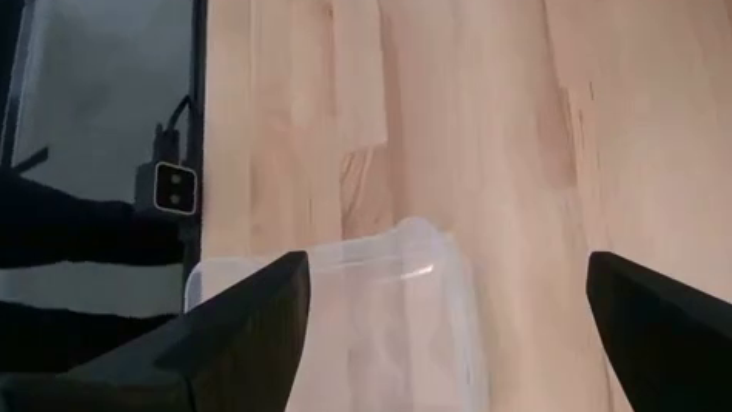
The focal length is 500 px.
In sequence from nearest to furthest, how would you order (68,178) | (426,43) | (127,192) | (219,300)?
(219,300)
(426,43)
(127,192)
(68,178)

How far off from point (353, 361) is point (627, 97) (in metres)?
0.276

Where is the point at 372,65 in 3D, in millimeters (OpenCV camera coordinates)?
(6, -121, 426)

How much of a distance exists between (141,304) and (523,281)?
4.940 feet

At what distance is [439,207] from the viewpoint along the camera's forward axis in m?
0.375

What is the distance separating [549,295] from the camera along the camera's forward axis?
32.9 cm

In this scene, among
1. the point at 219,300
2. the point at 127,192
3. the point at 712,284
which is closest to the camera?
the point at 219,300

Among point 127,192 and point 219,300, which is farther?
point 127,192

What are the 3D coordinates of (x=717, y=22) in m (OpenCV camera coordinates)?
(0.235, -0.122, 0.307)

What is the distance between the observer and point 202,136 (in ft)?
1.644

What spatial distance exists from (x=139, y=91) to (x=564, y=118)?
1.782 m

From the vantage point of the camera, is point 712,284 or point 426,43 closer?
point 712,284

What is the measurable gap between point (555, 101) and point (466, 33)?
95mm

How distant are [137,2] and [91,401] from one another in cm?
220.4

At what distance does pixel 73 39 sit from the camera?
2.068m

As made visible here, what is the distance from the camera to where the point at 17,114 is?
2.141 m

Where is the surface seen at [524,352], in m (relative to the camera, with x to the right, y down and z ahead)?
(0.107, 0.098, 0.329)

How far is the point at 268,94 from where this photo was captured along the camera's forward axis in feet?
1.548

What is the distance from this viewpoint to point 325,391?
0.392 metres

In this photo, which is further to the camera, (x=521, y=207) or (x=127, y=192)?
(x=127, y=192)

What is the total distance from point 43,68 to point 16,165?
412mm

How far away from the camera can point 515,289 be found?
1.114 ft

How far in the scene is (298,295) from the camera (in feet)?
0.316
